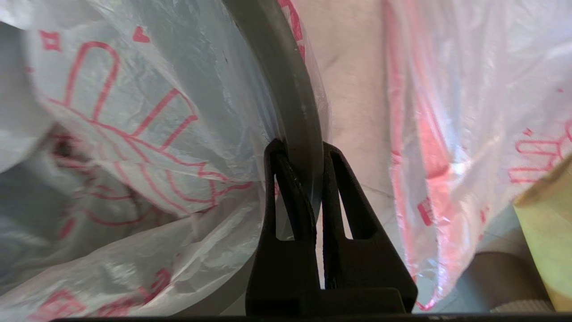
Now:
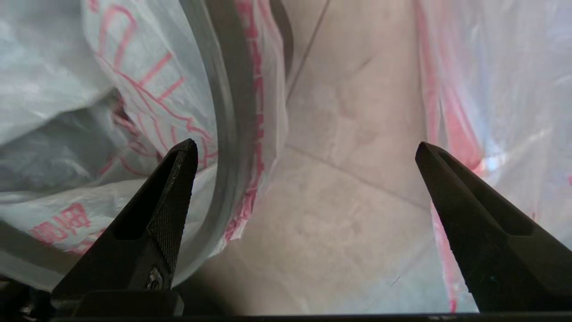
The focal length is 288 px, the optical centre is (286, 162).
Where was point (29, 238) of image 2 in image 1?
out of view
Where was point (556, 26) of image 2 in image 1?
[512, 40]
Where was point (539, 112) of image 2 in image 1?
[496, 119]
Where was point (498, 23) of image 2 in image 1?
[468, 37]
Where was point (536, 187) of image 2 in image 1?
[489, 183]
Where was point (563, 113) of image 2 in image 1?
[512, 119]
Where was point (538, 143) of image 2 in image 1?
[493, 147]
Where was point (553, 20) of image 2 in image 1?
[511, 35]
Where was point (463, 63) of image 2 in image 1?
[437, 75]
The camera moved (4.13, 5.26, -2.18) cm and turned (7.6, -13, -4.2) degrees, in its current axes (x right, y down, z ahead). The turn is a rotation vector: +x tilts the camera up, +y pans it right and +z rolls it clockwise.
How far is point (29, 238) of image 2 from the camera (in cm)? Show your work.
Same point in image 1: out of view, so can't triangulate
Depth by eye: about 18.9 cm
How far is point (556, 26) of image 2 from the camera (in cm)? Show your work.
Same point in image 1: (512, 40)
Lens distortion: small
With the camera's turn undone = (512, 40) rotated by (-7.6, 13, 4.2) degrees = (636, 81)
Parallax in x = 636 - 556 = 80 px
Pixels from centre = 636 - 286 = 350 px
Depth = (focal length * move right - pixels from centre * move ahead) / parallax = (288 * 4.13 - 350 * (-2.18)) / 80 = (1189.44 - (-763)) / 80 = 1952.44 / 80 = 24.4 cm
